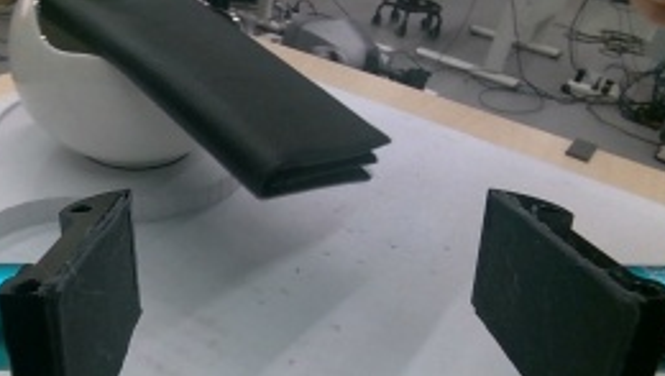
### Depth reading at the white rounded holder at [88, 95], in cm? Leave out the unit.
26.8

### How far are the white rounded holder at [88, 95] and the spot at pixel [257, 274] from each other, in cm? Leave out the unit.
12.4

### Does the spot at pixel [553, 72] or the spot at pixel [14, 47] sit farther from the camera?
spot at pixel [553, 72]

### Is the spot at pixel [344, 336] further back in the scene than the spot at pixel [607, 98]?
No.

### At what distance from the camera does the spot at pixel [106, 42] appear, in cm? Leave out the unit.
25.3

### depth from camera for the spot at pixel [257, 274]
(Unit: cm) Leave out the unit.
28.3

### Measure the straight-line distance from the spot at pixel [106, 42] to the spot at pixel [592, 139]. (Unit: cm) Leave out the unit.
226.4

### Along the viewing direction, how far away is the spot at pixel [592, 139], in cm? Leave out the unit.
224.5

